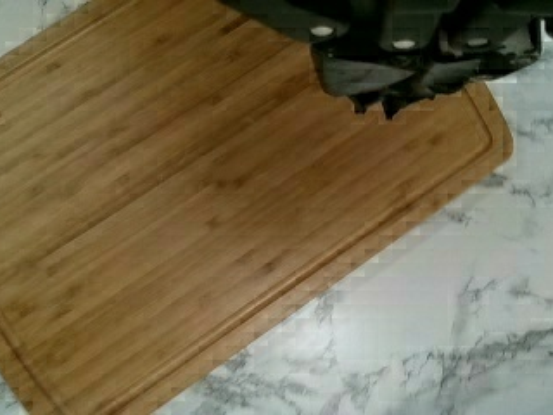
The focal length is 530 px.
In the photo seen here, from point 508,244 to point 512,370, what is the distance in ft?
0.307

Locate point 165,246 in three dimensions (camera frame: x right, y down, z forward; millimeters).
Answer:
(-82, 29, 396)

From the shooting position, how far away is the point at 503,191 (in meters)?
0.416

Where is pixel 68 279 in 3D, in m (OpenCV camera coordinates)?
(-0.152, 0.052, 0.393)

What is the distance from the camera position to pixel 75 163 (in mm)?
408

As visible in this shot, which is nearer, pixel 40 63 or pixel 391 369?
pixel 391 369

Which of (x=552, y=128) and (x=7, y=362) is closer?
(x=7, y=362)

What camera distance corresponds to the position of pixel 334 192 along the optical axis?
402mm

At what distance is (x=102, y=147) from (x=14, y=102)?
3.16 inches

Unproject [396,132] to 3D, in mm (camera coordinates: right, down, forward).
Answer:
(92, -58, 409)

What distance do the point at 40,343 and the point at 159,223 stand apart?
118 mm

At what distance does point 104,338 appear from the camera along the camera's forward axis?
0.386 m

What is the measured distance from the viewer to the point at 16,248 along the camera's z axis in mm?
397

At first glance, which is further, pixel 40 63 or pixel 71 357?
pixel 40 63

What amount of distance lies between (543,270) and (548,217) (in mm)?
42

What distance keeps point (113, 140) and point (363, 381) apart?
0.261 metres

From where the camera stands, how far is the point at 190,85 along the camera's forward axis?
16.45 inches

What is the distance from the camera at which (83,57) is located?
1.389ft

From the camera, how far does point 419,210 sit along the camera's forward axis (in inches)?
15.77

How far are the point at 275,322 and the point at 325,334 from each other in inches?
1.54

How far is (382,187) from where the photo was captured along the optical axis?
402mm
